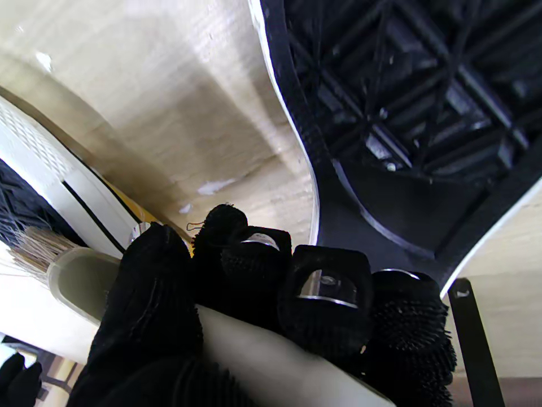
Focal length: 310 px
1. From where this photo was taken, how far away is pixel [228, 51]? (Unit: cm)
13.2 cm
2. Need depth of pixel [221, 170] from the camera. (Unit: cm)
18.3 cm
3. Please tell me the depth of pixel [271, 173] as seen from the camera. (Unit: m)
0.180 m
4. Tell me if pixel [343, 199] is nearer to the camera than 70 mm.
no
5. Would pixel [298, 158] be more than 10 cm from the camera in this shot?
yes
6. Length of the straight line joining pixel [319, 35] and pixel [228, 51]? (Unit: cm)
6.2 cm
